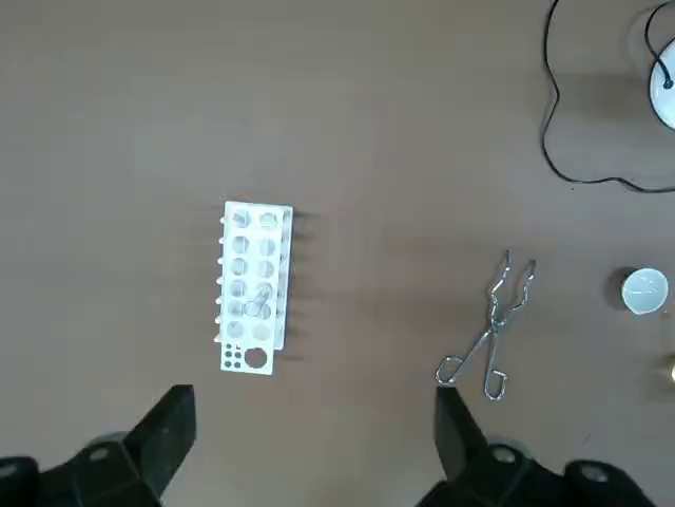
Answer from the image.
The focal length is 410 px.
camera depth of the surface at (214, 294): 0.629 meters
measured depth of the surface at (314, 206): 0.604 meters
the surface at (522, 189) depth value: 0.593 meters
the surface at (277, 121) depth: 0.587 meters
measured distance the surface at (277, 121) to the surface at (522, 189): 0.368 meters
